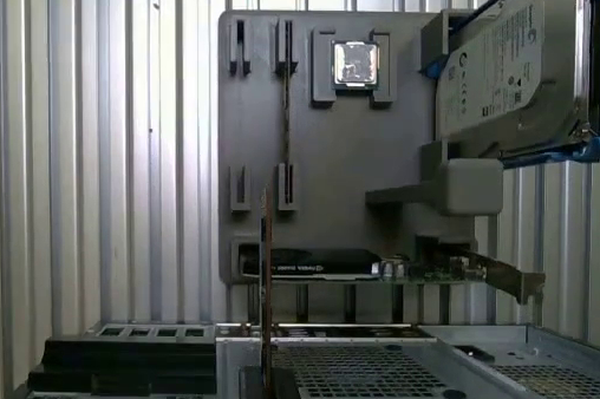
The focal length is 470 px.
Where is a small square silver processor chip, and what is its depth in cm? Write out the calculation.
Location: (354, 58)
Endpoints: (356, 41), (356, 89)
Span in the image = 89 - 41 = 48 px
True span ≈ 3.5 cm
Distance = focal length * true span / span in the image = 470 * 3.5 / 48 = 34.3 cm
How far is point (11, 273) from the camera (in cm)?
37.1
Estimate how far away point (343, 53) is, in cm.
35.3
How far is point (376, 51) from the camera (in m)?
0.35
